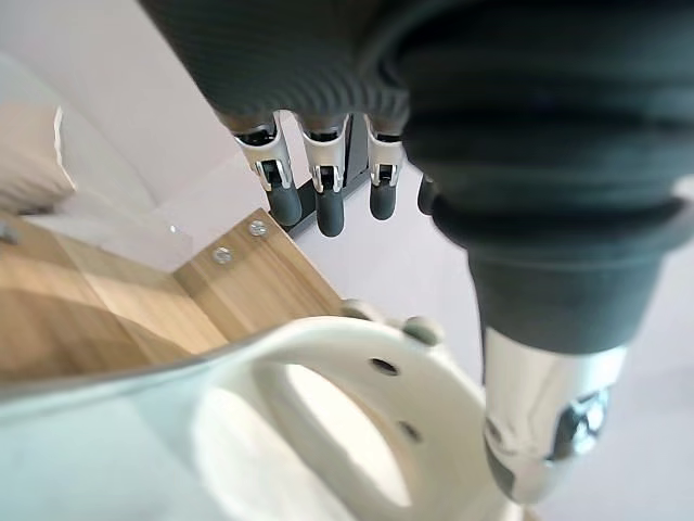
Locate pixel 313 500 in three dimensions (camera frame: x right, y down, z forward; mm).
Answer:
(-15, 80, 112)

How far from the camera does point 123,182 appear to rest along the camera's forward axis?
765 millimetres

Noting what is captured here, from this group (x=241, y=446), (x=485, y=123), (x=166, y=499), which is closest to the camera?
(x=485, y=123)

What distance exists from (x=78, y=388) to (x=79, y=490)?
2.1 centimetres

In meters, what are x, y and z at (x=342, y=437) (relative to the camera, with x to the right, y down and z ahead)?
(-0.006, 0.069, 0.132)

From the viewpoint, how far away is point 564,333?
0.203 feet

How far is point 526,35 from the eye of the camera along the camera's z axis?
0.044 meters

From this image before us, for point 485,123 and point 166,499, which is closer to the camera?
point 485,123

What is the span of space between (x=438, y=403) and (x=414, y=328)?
1.08 inches

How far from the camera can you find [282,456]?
0.113 m

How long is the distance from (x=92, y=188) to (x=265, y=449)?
2.676ft

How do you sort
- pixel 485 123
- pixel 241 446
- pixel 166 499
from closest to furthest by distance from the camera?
1. pixel 485 123
2. pixel 166 499
3. pixel 241 446

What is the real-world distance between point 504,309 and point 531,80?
41mm

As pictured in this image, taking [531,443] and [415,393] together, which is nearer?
[531,443]

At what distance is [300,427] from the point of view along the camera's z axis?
12.5 centimetres

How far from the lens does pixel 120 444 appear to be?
0.072 m

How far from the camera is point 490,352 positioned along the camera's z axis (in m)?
0.076

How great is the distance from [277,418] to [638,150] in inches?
4.98

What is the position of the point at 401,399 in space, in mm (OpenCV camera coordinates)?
(17, 51, 126)

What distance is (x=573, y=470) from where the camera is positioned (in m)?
0.239

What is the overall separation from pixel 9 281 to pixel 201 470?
70mm

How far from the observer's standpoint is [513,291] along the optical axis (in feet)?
0.206
